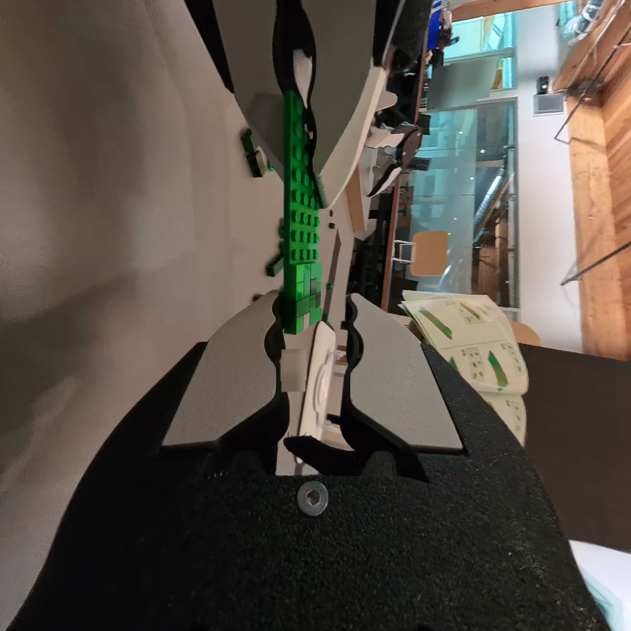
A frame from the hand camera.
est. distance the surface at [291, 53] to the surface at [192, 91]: 3 inches
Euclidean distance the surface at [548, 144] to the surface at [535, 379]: 216 inches
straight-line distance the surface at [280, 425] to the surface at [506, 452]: 2 inches
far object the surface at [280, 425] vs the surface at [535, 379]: the surface at [535, 379]
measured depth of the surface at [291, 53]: 4 inches
